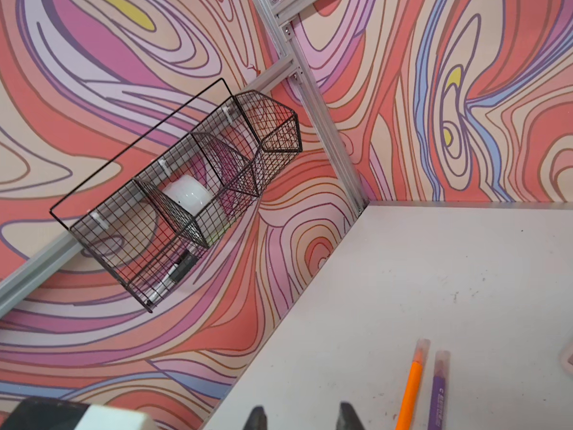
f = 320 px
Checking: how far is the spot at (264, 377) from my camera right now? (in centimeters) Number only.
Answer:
58.5
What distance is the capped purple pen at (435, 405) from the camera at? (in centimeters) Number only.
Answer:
38.7
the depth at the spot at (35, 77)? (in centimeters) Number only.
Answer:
48.2
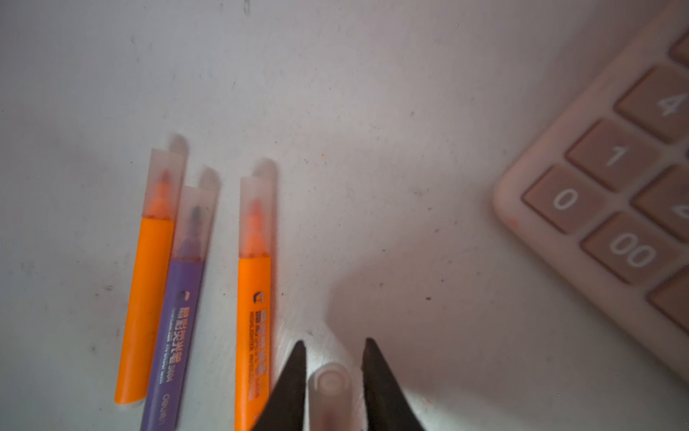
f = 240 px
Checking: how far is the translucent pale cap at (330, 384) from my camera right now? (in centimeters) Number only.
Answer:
11.0
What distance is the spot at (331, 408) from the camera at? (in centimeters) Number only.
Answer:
10.8
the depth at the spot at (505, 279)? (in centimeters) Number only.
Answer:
9.4
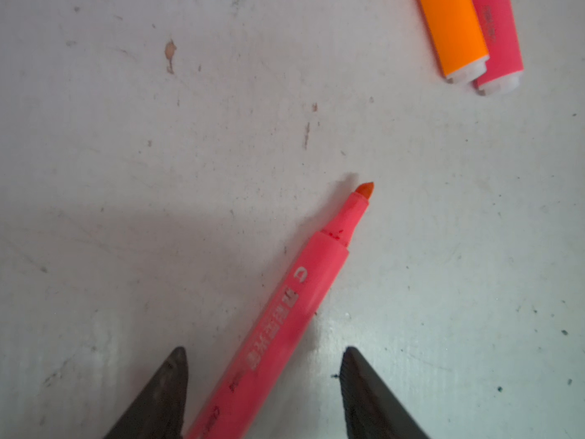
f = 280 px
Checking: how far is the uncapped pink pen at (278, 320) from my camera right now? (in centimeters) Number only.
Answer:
9.6
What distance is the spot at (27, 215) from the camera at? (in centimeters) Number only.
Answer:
8.0
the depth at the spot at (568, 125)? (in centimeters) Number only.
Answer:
15.2
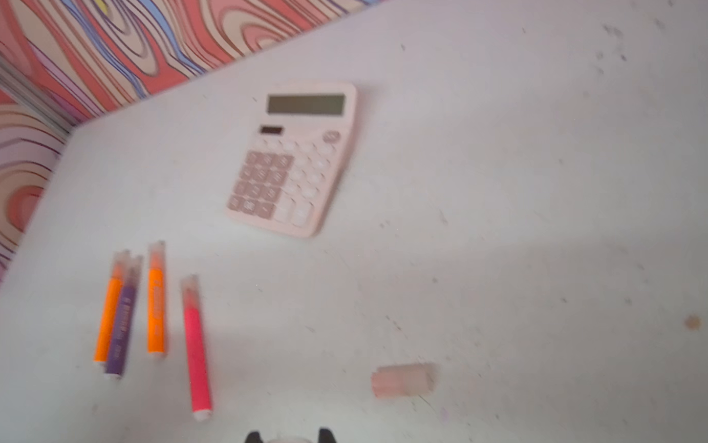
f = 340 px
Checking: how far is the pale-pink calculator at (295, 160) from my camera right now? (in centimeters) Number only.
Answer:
34.4
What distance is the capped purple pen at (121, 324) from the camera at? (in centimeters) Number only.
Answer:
32.7
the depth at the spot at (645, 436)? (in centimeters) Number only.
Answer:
20.4
